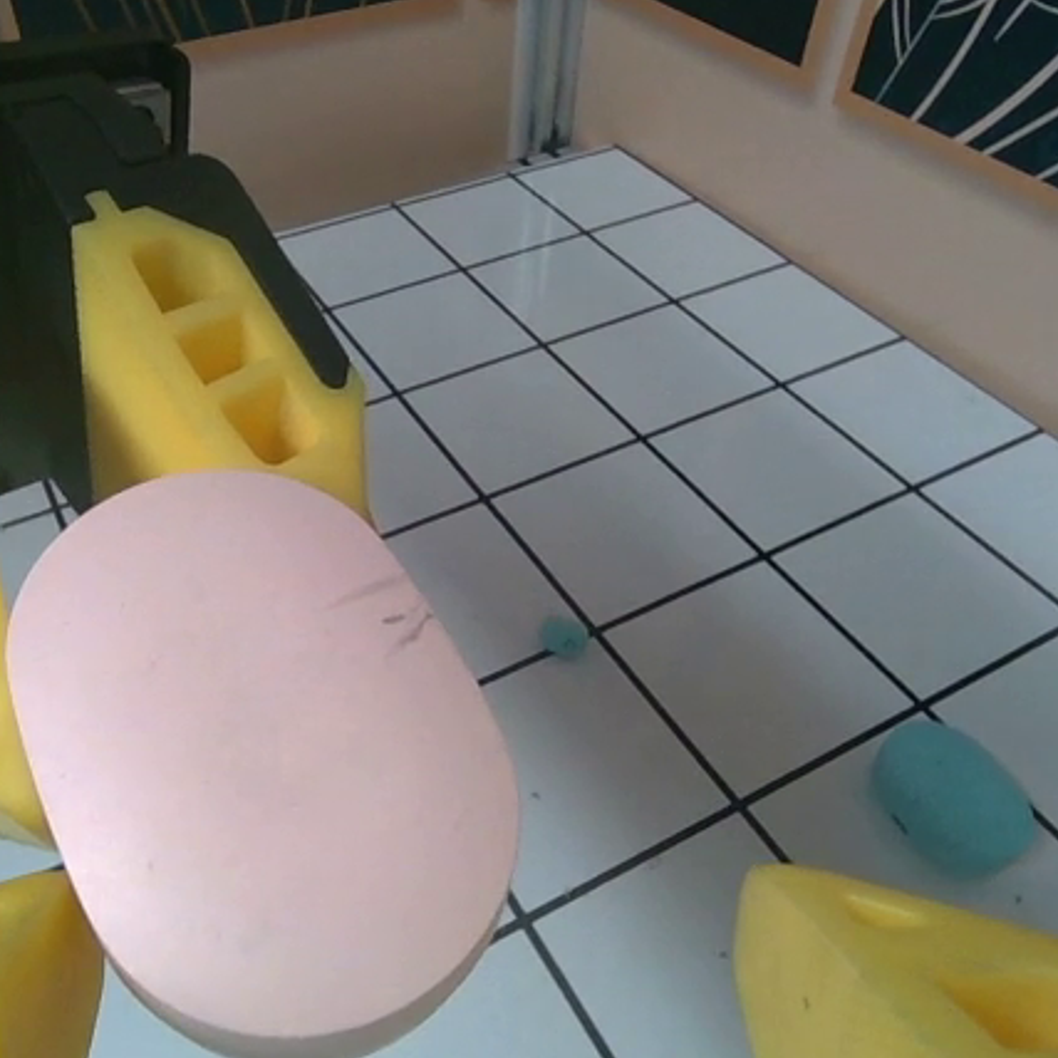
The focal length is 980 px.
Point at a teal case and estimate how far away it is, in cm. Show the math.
Pixel: (950, 796)
Edge pixels: (909, 841), (993, 757)
Span in pixels = √((993 − 909)² + (841 − 757)²) = 119 px
Real span ≈ 4.6 cm
Depth = focal length × real span / span in pixels = 980 × 4.6 / 119 = 37.9 cm
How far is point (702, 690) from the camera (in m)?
0.425
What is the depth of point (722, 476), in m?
0.517
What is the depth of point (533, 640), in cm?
44.5
